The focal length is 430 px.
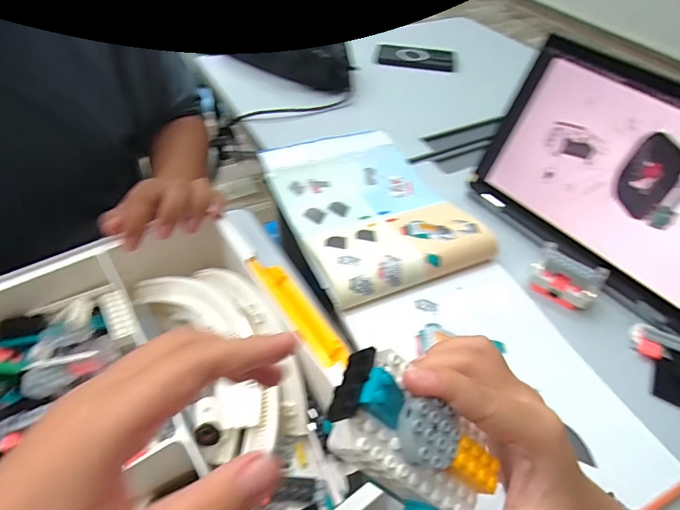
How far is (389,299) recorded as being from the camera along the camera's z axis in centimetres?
44.1

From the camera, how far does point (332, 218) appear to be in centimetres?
52.7

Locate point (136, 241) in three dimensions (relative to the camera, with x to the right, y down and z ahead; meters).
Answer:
(-0.181, -0.012, 0.396)

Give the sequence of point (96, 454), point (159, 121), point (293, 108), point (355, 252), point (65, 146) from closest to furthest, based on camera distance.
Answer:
1. point (96, 454)
2. point (355, 252)
3. point (65, 146)
4. point (159, 121)
5. point (293, 108)

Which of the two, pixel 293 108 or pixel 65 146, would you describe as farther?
pixel 293 108

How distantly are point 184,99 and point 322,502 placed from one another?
1.862 feet

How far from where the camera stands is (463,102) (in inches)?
28.91

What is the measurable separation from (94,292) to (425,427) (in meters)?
0.330

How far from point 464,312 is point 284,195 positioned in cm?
26.9

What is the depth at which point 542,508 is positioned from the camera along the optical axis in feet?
0.629

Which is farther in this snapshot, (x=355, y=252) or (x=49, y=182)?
(x=49, y=182)

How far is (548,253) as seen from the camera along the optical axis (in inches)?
17.76

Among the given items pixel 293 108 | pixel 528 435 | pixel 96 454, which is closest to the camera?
pixel 96 454

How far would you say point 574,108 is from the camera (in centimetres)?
46.1

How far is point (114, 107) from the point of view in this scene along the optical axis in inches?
21.91

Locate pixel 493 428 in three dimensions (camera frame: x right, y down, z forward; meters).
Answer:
(0.071, 0.080, 0.194)

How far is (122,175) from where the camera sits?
24.24 inches

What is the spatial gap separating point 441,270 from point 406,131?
313 mm

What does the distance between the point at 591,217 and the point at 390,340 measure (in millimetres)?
269

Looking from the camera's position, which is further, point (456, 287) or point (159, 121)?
point (159, 121)

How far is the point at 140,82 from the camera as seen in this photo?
0.571 metres

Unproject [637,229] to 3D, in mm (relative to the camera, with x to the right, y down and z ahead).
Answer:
(311, -27, 430)

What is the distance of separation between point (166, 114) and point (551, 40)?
20.17 inches
